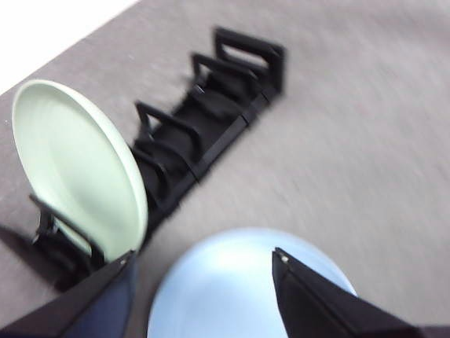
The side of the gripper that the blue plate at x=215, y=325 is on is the right.
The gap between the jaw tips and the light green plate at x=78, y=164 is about 298 mm.
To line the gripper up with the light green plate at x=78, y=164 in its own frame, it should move 138 mm to the left and 40 mm down.
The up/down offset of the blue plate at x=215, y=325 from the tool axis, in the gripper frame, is 178 mm down.
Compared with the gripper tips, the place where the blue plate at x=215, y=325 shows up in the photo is lower.
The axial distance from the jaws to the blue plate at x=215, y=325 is 169 mm.
